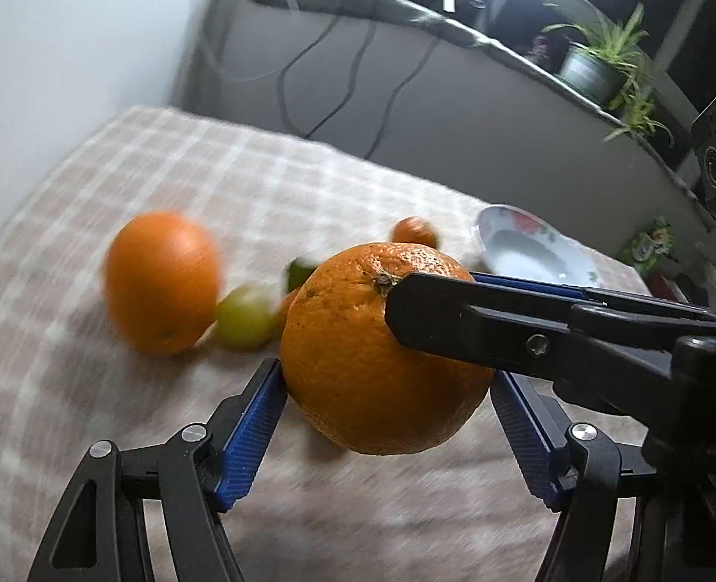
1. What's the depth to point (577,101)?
From the look of it, point (577,101) is 53.6 cm from the camera.
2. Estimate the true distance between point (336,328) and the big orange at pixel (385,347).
distance from point (336,328) to the big orange at pixel (385,347) is roughly 1.5 cm
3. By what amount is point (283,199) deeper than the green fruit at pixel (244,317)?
The extra depth of point (283,199) over the green fruit at pixel (244,317) is 10.7 cm.
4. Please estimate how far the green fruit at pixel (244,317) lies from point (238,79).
The actual distance between the green fruit at pixel (244,317) and point (238,79) is close to 55.2 cm.
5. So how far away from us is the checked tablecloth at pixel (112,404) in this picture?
The checked tablecloth at pixel (112,404) has a depth from the camera of 13.3 cm.
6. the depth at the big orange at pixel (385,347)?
The depth at the big orange at pixel (385,347) is 8.9 cm.
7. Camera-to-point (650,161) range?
The camera's distance to point (650,161) comes out to 61.3 cm.
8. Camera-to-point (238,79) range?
From the viewpoint of this photo, point (238,79) is 52.5 cm away.
